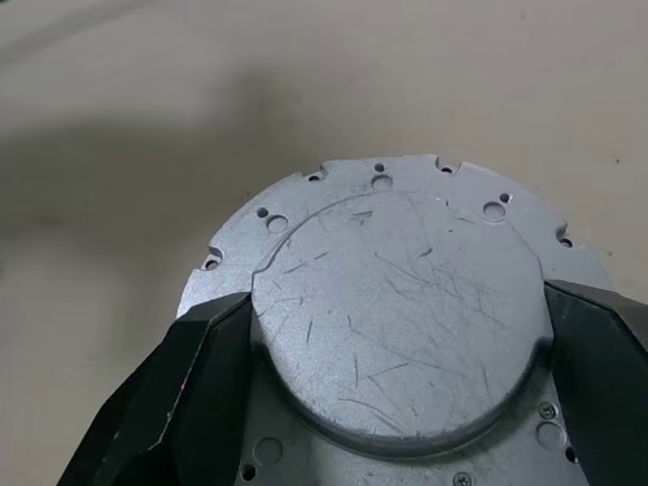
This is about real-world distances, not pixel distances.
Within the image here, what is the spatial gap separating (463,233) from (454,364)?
0.027 meters

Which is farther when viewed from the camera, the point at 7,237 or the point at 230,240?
the point at 7,237

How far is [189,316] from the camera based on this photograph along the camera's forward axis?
0.083 metres

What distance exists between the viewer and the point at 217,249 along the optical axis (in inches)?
4.26

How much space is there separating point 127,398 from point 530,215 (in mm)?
83

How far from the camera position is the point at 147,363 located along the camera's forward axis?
0.232 ft

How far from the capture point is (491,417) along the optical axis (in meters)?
0.082

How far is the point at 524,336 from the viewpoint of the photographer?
8.9 cm

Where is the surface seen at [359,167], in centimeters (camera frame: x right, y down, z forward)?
(0.8, -1.7, 11.5)

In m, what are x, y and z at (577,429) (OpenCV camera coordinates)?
(0.041, 0.031, 0.082)

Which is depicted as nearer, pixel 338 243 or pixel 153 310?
pixel 338 243

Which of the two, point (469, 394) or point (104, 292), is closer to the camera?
point (469, 394)

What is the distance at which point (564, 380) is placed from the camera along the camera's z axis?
0.282 ft

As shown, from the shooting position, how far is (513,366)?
8.6 cm

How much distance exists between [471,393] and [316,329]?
0.029 metres

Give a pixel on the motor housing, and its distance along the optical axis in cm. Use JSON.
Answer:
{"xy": [395, 338], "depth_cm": 9.0}

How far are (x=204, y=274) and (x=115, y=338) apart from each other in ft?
0.186

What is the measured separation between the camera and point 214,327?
81mm
